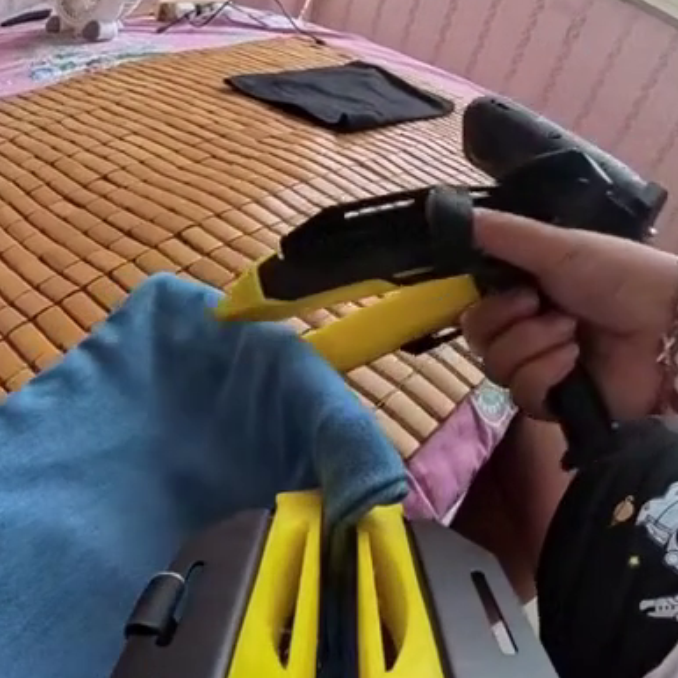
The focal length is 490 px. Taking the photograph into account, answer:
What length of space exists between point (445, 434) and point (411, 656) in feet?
1.006

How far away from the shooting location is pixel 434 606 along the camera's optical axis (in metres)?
0.078

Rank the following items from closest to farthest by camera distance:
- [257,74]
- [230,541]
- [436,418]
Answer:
[230,541]
[436,418]
[257,74]

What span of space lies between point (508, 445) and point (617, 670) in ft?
0.822

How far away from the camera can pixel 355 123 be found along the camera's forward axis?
28.26 inches

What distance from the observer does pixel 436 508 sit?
1.129ft

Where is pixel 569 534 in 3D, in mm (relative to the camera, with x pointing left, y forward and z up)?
(-163, 301, -128)

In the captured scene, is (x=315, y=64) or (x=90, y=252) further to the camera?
(x=315, y=64)

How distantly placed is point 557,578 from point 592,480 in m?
0.075

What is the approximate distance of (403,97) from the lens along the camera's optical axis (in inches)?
34.30

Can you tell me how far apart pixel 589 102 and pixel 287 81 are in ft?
3.562

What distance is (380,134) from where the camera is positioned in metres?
0.739

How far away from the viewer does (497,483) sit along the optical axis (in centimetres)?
44.3

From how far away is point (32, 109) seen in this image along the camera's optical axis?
68.8 centimetres

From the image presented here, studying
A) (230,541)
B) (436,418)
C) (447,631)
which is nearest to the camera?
(447,631)

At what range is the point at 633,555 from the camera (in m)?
0.248

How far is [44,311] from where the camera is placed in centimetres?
37.5

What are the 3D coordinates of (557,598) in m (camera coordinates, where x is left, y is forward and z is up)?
(-0.151, 0.281, -0.167)

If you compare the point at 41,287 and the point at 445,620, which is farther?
the point at 41,287

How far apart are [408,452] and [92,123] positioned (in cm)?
64.5

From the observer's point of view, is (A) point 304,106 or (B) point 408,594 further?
(A) point 304,106

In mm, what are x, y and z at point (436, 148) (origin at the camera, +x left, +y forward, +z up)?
(-143, 745, 297)

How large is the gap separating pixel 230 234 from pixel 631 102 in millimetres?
1457
